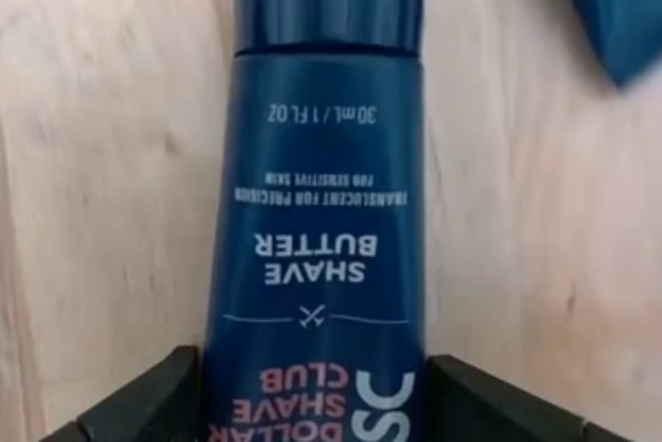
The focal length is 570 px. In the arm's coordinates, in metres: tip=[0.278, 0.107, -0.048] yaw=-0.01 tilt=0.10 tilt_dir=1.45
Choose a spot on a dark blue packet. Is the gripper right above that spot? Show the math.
Dark blue packet: at (313, 339)
Going straight down, the gripper lands at: (306, 372)
Gap right in the picture ≈ -0.001 m
Gap up in the picture ≈ 0.013 m
Picture right, in the arm's axes = (cos(yaw), sin(yaw)) = (cos(-0.01), sin(-0.01)) = (1.000, -0.010)
Picture up, in the arm's axes = (-sin(yaw), cos(yaw)) = (0.010, 1.000)
Move = gap right × picture right + gap up × picture up = -0.001 × (1.000, -0.010) + 0.013 × (0.010, 1.000) = (-0.001, 0.013) m
Target = tip + move = (0.278, 0.107) + (-0.001, 0.013) = (0.277, 0.120) m
Distance to move = √((-0.001)² + 0.013²) = 0.013 m
Lined up (within 0.02 m)? 0.013 < 0.02, so yes
